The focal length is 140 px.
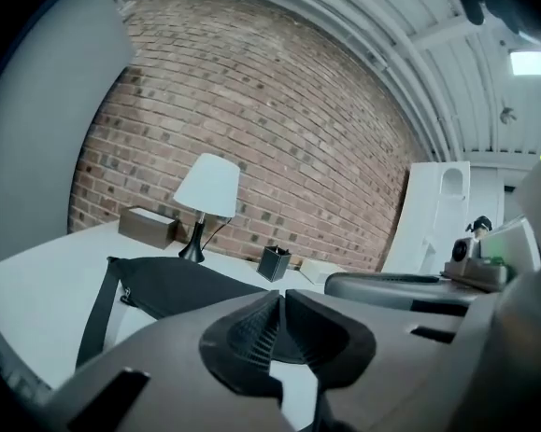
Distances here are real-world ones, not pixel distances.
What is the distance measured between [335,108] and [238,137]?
639 millimetres

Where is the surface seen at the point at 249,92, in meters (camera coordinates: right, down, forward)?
(-0.107, -0.601, 0.566)

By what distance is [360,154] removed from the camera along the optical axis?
809 mm

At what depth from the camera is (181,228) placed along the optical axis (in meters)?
0.574

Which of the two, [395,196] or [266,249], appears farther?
[395,196]

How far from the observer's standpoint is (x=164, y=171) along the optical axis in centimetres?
52.1

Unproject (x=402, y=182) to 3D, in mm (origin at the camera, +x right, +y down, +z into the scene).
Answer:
(1248, -336, 1021)

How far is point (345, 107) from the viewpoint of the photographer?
2.384 feet

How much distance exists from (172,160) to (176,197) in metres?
0.259

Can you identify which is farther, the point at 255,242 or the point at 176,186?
the point at 255,242

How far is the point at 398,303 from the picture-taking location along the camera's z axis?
2.30 inches

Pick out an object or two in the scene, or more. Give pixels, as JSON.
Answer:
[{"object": "backpack", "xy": [177, 284]}]

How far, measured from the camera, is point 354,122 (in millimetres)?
763

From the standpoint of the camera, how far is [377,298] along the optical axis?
0.068 m

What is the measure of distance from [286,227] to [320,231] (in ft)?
0.731

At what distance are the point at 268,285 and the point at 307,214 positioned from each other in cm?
42.9

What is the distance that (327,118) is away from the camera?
0.701 m
